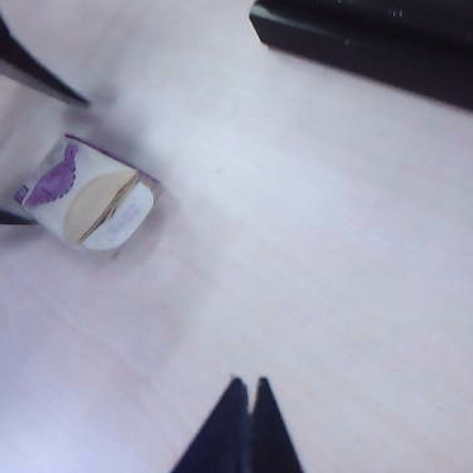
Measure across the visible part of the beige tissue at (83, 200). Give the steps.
True span ≈ 5.3 cm
Opposite edges: (59, 238), (113, 157)
Span in the image = √((113 - 59)² + (238 - 157)²) = 97 px
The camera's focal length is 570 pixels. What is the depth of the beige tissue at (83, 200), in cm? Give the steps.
Distance from the camera = focal length · true span / span in the image = 570 · 5.3 / 97 = 31.1 cm
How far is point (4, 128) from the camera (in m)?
0.424
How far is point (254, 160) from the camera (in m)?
0.326
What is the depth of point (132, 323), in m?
0.310
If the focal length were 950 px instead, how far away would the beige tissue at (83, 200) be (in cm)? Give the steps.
Distance from the camera = focal length · true span / span in the image = 950 · 5.3 / 97 = 51.9 cm
